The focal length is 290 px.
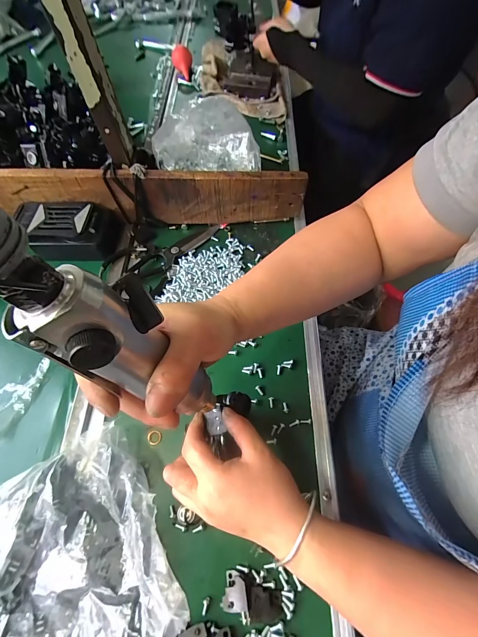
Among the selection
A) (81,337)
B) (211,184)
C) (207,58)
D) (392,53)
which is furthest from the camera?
(207,58)

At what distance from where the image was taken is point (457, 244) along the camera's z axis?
23.9 centimetres

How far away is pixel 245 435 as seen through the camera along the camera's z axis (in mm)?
258

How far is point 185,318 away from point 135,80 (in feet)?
3.12

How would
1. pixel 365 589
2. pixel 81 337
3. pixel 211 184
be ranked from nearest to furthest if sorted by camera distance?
pixel 81 337 < pixel 365 589 < pixel 211 184

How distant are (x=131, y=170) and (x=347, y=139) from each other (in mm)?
562

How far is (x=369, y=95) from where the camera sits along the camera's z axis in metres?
0.58

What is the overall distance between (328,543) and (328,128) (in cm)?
80.5

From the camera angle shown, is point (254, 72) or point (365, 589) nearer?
point (365, 589)

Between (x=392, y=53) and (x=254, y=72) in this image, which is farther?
(x=254, y=72)

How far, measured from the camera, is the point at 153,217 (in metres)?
0.48

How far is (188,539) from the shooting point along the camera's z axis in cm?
30.6

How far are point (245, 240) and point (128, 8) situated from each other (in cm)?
118.5

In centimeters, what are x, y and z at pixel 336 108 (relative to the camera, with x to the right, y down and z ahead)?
(21.6, -46.8, 65.5)

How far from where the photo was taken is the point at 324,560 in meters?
0.21

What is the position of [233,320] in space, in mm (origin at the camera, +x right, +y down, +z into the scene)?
(-4, 2, 218)

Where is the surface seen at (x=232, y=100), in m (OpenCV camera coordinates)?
(-0.016, -0.501, 0.678)

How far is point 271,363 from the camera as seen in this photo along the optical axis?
1.226ft

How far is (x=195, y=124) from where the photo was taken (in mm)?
438

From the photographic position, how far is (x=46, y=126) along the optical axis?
58.4 cm

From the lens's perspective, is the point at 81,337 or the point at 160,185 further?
the point at 160,185

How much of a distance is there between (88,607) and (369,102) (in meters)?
0.86

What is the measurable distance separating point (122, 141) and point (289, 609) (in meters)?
0.56
